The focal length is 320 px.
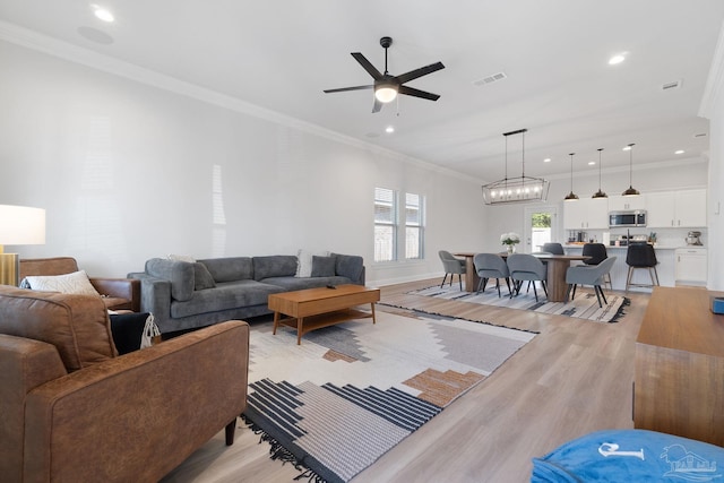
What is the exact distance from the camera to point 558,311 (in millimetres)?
4613

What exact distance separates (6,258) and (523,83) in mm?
5398

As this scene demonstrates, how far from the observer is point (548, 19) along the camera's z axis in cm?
280

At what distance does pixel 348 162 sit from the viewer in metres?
6.29

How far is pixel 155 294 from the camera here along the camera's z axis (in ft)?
10.00

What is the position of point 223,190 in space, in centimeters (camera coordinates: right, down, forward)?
(-199, -73, 454)

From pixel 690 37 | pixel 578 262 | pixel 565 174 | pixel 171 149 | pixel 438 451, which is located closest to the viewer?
pixel 438 451

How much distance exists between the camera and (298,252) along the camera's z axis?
5352 millimetres

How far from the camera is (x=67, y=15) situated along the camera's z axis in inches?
112

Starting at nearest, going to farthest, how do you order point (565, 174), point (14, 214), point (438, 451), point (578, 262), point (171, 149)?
point (438, 451) → point (14, 214) → point (171, 149) → point (578, 262) → point (565, 174)

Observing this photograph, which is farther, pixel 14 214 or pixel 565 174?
pixel 565 174

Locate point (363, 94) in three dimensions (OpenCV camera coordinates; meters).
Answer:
(0.02, -2.01, 4.33)

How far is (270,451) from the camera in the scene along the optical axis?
161 cm

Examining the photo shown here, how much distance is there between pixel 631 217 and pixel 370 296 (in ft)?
24.6

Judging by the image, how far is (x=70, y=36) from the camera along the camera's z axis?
3.15 m

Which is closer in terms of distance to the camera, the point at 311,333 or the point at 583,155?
the point at 311,333

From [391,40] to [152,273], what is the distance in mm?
3555

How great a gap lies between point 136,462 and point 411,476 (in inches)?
43.9

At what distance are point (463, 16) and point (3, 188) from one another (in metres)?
4.55

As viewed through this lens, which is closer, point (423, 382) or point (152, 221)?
point (423, 382)

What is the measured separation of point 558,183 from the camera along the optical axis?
29.9 ft

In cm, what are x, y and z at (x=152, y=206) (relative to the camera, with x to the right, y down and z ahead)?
(-259, -43, 390)

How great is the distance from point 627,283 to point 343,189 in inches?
244
